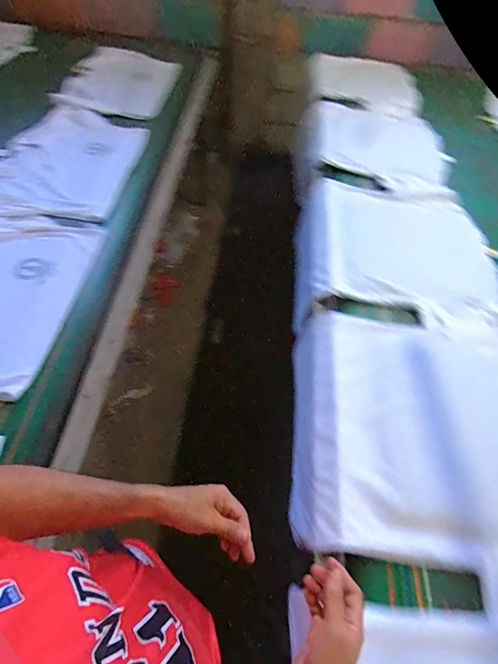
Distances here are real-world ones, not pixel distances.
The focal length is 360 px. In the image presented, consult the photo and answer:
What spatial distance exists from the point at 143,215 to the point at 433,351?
2.873 feet

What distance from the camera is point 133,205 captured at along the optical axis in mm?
1087

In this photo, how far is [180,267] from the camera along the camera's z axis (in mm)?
1009

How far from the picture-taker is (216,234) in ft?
3.49

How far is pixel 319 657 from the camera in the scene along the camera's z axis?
388 millimetres

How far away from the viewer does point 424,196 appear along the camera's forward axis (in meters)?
1.17

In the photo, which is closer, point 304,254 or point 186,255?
point 186,255

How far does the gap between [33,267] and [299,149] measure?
3.459 ft

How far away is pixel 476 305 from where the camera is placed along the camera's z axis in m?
0.95

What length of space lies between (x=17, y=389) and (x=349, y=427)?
2.246 feet

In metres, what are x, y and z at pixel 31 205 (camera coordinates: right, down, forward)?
(-0.610, -0.356, 0.999)

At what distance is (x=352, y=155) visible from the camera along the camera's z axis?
4.241ft

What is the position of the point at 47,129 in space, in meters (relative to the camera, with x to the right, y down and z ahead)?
(-0.655, -0.658, 1.159)

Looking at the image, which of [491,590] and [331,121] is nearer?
[491,590]

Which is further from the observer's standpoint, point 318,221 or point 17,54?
point 17,54

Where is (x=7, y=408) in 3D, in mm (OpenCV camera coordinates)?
(-476, 151, 701)

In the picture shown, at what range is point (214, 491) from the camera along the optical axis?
51.5 cm

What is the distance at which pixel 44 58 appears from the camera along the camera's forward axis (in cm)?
162.1

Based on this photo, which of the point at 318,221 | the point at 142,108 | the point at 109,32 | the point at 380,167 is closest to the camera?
the point at 318,221

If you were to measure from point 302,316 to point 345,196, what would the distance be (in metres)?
0.48

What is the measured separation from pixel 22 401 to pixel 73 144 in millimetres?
887

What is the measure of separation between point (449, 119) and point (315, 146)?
560mm

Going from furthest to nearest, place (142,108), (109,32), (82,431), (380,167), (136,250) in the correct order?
(109,32) → (142,108) → (380,167) → (136,250) → (82,431)
